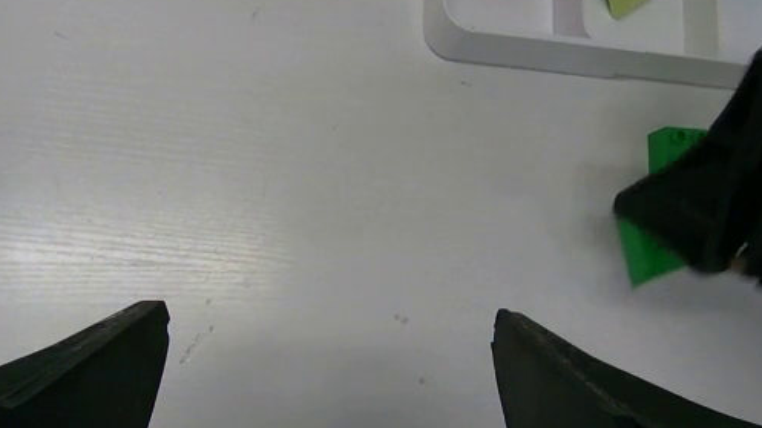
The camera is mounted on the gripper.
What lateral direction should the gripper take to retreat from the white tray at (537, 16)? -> Left
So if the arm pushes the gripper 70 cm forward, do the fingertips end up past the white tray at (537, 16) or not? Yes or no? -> Yes
